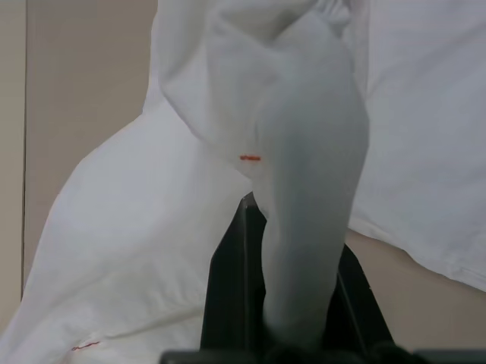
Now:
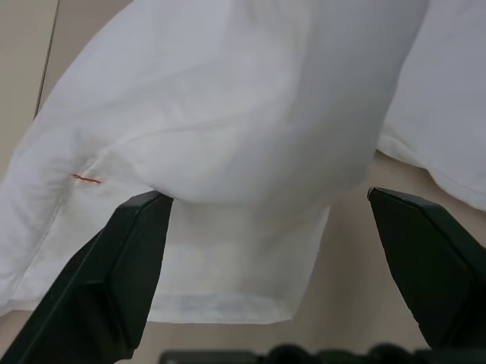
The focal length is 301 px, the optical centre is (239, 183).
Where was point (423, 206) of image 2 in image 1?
on the gripper
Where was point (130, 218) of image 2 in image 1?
on the gripper
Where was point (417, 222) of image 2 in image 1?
on the gripper
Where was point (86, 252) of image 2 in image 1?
on the gripper
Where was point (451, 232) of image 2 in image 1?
on the gripper
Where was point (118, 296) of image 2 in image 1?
on the gripper
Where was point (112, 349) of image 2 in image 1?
on the gripper
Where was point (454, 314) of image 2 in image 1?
on the gripper
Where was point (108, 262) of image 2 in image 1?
on the gripper
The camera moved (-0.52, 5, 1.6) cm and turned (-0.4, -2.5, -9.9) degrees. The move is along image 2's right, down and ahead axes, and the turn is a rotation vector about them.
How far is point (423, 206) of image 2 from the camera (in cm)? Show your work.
Match in image 1: it moves with the camera, so can't triangulate
Depth by eye ≈ 7.8 cm
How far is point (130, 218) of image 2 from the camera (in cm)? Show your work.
Match in image 1: it moves with the camera, so can't triangulate
Depth by eye ≈ 7.2 cm
